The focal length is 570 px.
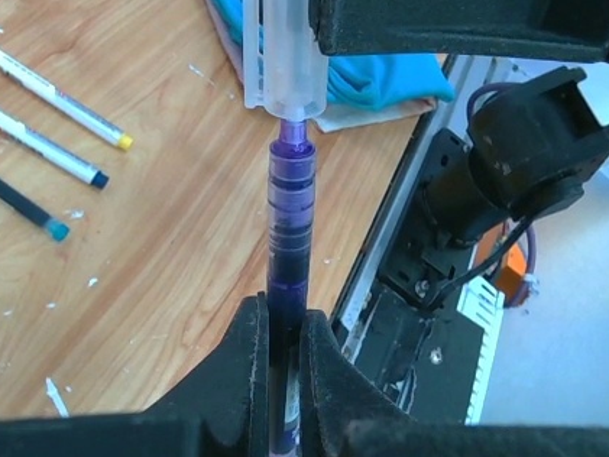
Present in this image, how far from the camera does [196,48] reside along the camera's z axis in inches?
17.24

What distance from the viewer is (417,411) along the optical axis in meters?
0.384

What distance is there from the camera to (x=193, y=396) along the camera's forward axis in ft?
0.277

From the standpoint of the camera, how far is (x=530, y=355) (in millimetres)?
470

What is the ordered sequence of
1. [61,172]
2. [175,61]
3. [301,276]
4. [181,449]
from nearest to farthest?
[181,449]
[301,276]
[61,172]
[175,61]

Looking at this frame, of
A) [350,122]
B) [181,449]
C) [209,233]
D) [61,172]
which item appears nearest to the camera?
[181,449]

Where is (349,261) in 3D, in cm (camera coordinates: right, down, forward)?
(3.3, 2.4, 41.8)

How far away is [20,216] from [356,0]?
0.912ft

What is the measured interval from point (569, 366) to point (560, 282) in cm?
8.5

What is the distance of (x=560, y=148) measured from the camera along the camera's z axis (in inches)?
14.40

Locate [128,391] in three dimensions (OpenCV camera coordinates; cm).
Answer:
(-9.4, 8.7, 29.6)

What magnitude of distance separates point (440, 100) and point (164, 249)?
0.347 metres

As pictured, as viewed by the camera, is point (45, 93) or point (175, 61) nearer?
point (45, 93)

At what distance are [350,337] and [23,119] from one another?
251 mm

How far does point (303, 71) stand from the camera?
0.315ft

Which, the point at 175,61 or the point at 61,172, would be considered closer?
the point at 61,172

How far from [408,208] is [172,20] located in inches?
9.39

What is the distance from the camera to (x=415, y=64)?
1.705 feet

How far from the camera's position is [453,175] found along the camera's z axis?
444 mm

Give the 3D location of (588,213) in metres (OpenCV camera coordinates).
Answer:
(0.310, -0.016, 0.624)

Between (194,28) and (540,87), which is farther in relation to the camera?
(194,28)

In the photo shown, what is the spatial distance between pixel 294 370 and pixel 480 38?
0.072 meters

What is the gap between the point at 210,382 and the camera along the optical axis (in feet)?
0.298
